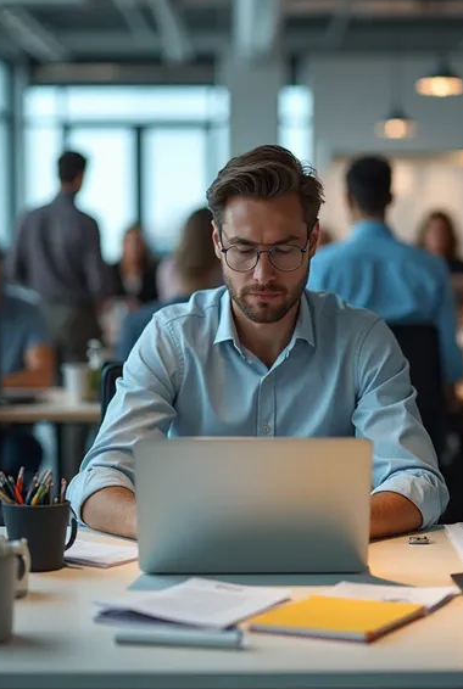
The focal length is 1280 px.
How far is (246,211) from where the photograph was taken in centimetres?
226

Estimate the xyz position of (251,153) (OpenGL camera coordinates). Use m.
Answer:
(0.04, 0.35, -2.32)

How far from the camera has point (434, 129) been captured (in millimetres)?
13198

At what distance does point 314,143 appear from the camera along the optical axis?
13211mm

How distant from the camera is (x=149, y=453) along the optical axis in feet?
5.53

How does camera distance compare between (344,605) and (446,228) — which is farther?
(446,228)

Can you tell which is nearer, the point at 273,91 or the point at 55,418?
the point at 55,418

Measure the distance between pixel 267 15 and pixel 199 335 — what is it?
30.1ft

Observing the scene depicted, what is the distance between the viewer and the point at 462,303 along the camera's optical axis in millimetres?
8117

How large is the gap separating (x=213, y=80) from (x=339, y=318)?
13719mm

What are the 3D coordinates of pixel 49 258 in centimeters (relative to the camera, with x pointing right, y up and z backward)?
(-111, 52, -783)

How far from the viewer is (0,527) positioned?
217 cm

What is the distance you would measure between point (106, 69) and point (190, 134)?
128 cm

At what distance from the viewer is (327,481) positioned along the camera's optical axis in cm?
171

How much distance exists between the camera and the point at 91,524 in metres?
2.16

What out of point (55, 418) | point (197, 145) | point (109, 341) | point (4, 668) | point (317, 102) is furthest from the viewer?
point (197, 145)

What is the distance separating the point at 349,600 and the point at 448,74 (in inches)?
315

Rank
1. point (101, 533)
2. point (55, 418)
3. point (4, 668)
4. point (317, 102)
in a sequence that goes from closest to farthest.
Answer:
1. point (4, 668)
2. point (101, 533)
3. point (55, 418)
4. point (317, 102)

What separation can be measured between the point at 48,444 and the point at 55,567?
6732mm

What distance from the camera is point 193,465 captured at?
66.8 inches

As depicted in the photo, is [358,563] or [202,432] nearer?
[358,563]

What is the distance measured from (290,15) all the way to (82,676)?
13.0 metres

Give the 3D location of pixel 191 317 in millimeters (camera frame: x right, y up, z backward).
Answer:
(-73, 51, -2379)
